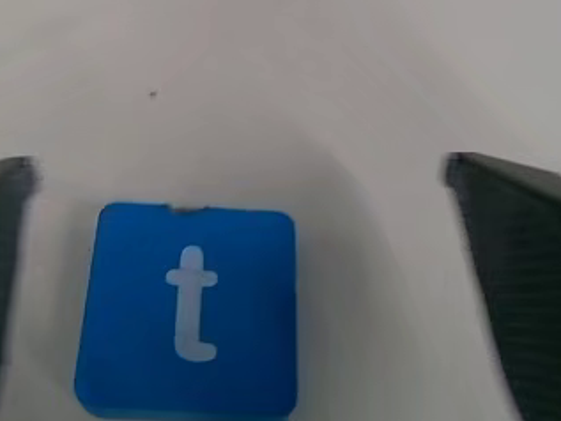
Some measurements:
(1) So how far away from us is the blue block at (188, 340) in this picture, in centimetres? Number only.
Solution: 10.2
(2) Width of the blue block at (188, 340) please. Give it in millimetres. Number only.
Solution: 31
